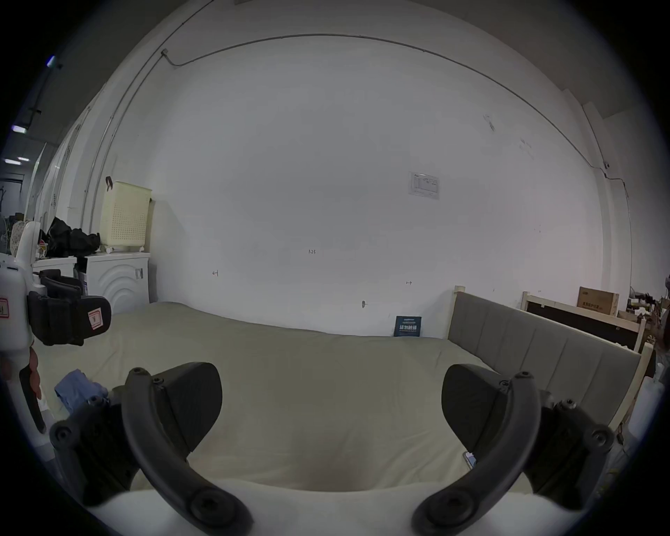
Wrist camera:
farther target (the spot at pixel (196, 384), the spot at pixel (384, 301)): The spot at pixel (384, 301).
the spot at pixel (278, 277) distance from viewpoint: 116.7 cm.
depth to the spot at pixel (365, 332): 119.2 cm.
camera depth of the spot at pixel (350, 173): 113.2 cm.
depth reading for the spot at pixel (331, 224): 115.3 cm.
measured depth of the spot at pixel (325, 280): 117.2 cm.
the spot at pixel (350, 173) to the spot at pixel (278, 277) dist: 77.4 cm.
